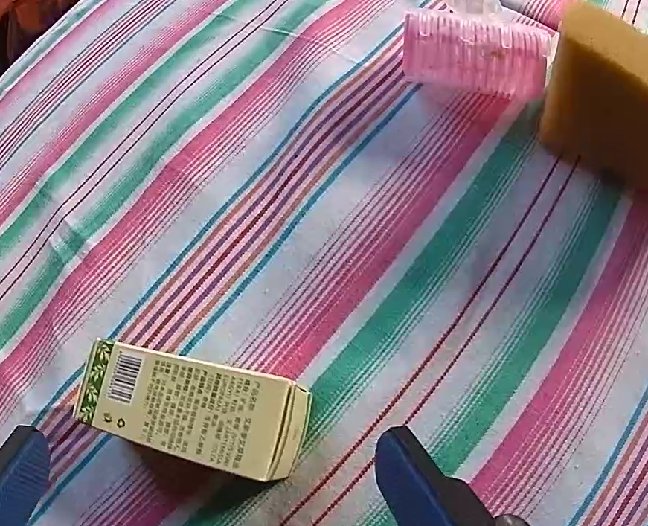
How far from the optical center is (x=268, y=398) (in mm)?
122

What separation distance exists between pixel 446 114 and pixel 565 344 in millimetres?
108

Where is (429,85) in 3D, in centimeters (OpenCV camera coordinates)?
(5.3, -8.3, 20.2)

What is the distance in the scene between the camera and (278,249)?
0.18m

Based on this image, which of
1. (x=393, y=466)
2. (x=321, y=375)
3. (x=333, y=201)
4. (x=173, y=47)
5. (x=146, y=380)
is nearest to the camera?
(x=393, y=466)

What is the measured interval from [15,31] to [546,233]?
51.9cm

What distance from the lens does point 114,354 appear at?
0.13 metres

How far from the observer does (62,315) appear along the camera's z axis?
0.18 meters

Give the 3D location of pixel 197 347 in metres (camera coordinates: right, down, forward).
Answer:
(-0.047, 0.032, 0.166)

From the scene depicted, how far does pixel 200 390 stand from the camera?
0.412 feet

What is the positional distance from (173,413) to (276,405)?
3.1cm

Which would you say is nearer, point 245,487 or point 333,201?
point 245,487

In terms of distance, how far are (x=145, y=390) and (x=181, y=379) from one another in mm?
13

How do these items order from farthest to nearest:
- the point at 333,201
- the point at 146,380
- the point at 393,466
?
the point at 333,201, the point at 146,380, the point at 393,466

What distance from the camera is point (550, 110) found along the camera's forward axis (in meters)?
0.17

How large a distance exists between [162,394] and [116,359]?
0.02m

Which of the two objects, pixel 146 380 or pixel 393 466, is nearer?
pixel 393 466

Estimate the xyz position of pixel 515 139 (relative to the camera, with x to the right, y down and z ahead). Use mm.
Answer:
(86, -54, 183)

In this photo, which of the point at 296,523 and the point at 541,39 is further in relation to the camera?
the point at 541,39

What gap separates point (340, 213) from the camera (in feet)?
0.58

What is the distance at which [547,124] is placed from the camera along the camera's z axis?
0.561 feet

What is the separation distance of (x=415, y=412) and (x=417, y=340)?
24 mm

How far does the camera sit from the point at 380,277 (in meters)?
0.17
